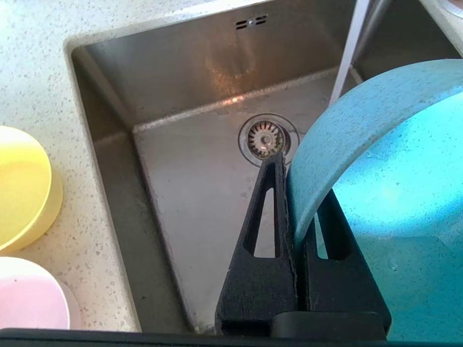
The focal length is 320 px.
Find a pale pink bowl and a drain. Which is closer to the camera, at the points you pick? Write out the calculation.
Pale pink bowl: pixel (6, 294), depth ≈ 26.6 cm
Drain: pixel (269, 134), depth ≈ 60.4 cm
Compare the depths: 26.6 < 60.4
Closer: pale pink bowl
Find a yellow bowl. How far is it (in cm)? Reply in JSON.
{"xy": [3, 183], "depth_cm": 31.4}
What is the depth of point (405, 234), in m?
0.179
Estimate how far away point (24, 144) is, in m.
0.303
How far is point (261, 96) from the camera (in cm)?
63.1
